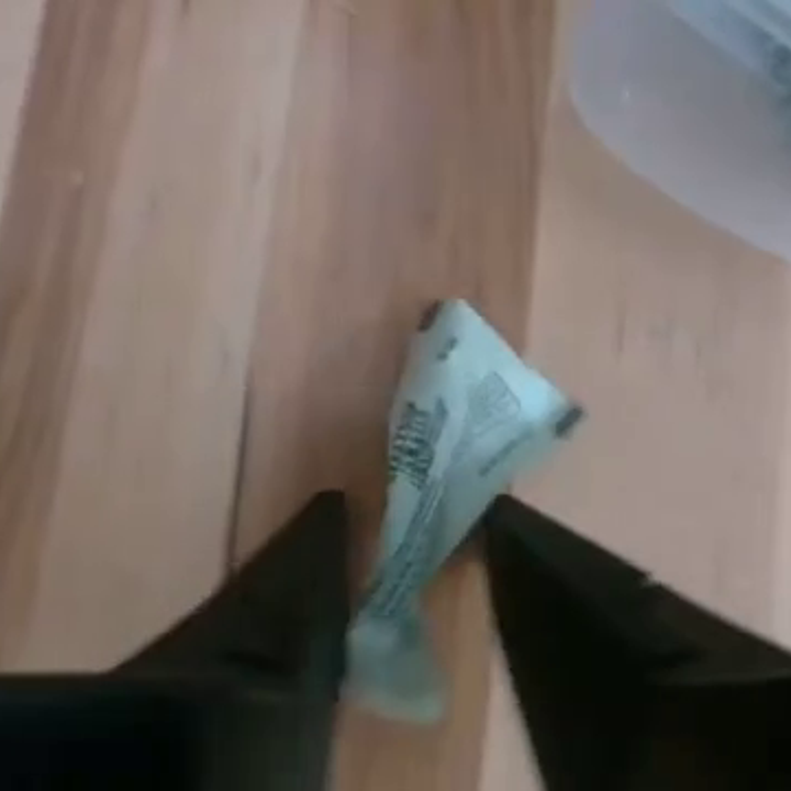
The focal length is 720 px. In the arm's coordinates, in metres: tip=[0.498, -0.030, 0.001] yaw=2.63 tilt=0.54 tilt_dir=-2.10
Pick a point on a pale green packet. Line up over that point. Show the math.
Pale green packet: pixel (480, 418)
Spot straight below the gripper: (426, 518)
Offset right in the image ~ 0.006 m
Offset up in the image ~ 0.014 m
Image right, in the arm's axes = (cos(yaw), sin(yaw)) = (cos(2.63), sin(2.63)) = (-0.872, 0.490)
Image up, in the arm's axes = (-sin(yaw), cos(yaw)) = (-0.490, -0.872)
Move = offset right * image right + offset up * image up = 0.006 * (-0.872, 0.490) + 0.014 * (-0.490, -0.872) = (-0.012, -0.009) m
Goal = tip + move = (0.498, -0.030) + (-0.012, -0.009) = (0.486, -0.039) m
Distance to move = sqrt((-0.012)**2 + (-0.009)**2) = 0.015 m
Already lined up (within 0.02 m)? 0.015 < 0.02, so yes
